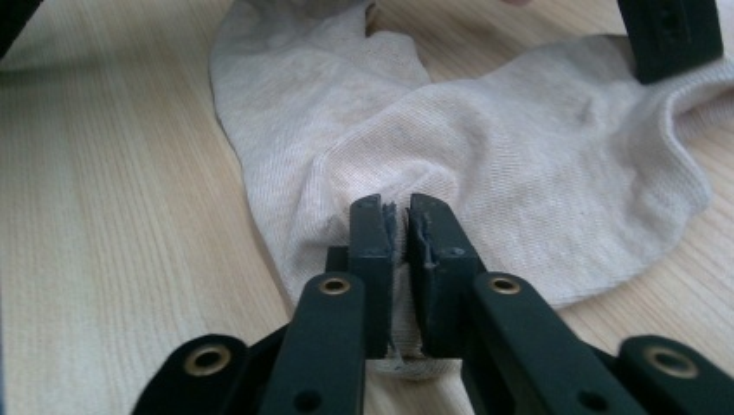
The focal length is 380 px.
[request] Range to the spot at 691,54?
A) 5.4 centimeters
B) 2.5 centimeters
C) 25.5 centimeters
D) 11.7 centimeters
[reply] D)
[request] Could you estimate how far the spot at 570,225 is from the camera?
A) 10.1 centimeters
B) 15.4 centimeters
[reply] A)
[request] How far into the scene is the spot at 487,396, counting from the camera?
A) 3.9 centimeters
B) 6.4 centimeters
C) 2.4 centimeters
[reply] B)
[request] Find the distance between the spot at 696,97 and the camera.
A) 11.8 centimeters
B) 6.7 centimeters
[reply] A)
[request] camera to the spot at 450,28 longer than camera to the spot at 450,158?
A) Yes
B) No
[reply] A)
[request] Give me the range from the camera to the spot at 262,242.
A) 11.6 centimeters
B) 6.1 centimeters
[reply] A)
